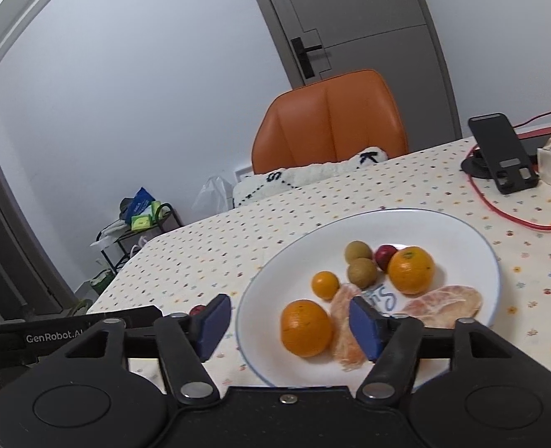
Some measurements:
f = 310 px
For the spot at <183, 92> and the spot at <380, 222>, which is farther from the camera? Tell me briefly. I'd go with the spot at <183, 92>.
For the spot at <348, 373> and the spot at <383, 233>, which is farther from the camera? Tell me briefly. I'd go with the spot at <383, 233>.
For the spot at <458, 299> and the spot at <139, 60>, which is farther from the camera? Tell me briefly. I'd go with the spot at <139, 60>.
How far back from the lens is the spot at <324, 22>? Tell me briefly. It's 1394 millimetres away.
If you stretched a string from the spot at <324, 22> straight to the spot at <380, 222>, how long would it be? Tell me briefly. About 1553 millimetres, straight-line.
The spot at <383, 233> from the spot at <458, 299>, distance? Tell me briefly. Estimated: 123 millimetres.
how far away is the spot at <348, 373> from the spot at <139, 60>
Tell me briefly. It's about 1998 millimetres.
